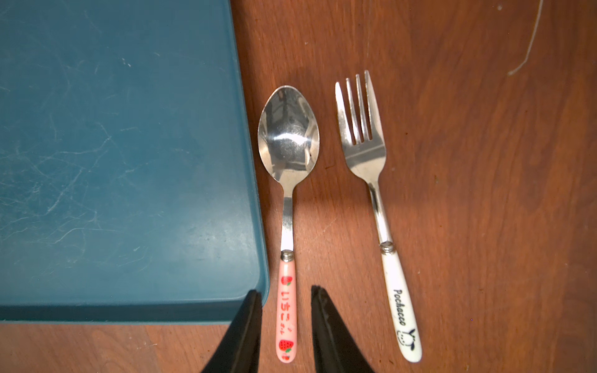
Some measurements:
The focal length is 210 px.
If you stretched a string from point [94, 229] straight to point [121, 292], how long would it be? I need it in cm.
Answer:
5.1 cm
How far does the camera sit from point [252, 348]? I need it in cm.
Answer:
6.9 cm
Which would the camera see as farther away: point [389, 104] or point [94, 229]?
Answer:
point [94, 229]
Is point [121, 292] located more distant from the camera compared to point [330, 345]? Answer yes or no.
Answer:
yes
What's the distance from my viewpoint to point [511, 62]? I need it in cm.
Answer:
10.4 cm
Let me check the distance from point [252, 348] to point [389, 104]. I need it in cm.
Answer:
12.2 cm
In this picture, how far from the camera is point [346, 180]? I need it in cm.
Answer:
12.6 cm
